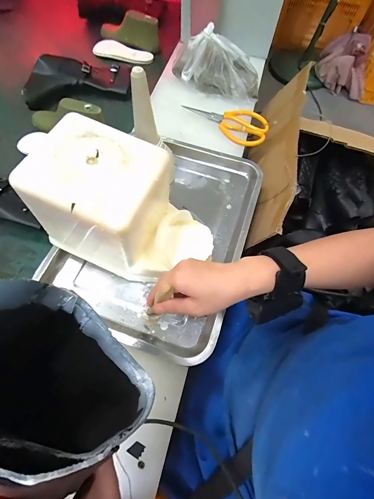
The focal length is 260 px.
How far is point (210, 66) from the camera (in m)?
0.56
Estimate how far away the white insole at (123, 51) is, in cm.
73.8
